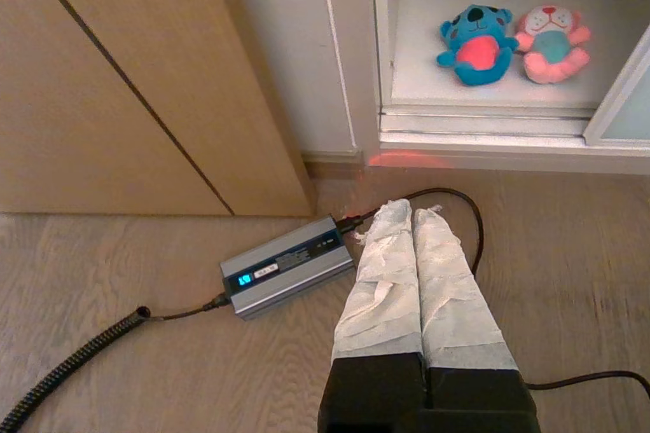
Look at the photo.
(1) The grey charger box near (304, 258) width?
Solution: approx. 111 mm
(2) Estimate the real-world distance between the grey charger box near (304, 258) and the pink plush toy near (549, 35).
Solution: approx. 636 mm
